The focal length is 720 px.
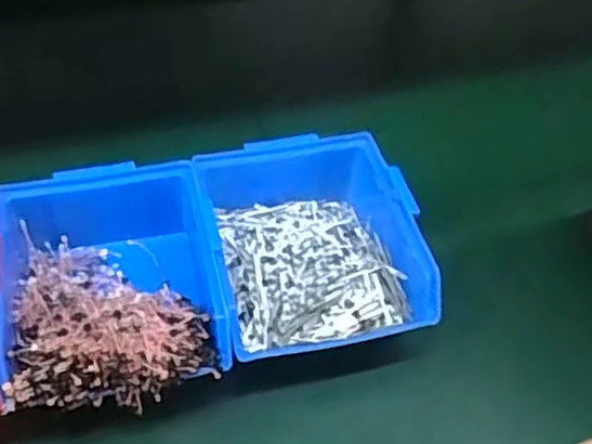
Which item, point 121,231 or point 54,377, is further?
point 121,231

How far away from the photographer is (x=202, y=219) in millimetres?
418

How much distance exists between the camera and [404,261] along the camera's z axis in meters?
0.446

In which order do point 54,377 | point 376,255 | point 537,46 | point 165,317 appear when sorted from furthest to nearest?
1. point 537,46
2. point 376,255
3. point 165,317
4. point 54,377

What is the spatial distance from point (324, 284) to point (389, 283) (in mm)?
42

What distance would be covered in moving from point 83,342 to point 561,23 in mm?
886

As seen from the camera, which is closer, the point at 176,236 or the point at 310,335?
the point at 310,335

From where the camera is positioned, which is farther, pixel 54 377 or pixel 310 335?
pixel 310 335

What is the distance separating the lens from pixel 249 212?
487 millimetres

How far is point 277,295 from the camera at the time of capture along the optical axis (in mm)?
437

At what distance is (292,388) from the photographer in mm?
434

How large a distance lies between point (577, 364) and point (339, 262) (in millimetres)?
171

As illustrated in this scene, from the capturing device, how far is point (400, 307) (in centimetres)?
44.0

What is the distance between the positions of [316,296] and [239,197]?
10.3 cm

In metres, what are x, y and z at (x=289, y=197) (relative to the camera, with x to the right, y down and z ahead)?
(-0.005, -0.017, 0.505)

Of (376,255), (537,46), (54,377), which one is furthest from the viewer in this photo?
(537,46)

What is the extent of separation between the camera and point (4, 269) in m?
0.441

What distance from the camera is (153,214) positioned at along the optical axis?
473mm

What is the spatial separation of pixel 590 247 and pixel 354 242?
0.168 m

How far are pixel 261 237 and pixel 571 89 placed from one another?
0.484m

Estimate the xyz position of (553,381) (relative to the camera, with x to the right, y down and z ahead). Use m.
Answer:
(0.167, 0.104, 0.478)

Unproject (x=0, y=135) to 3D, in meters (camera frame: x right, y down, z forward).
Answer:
(-0.540, -0.157, 1.295)

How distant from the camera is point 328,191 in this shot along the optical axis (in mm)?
512
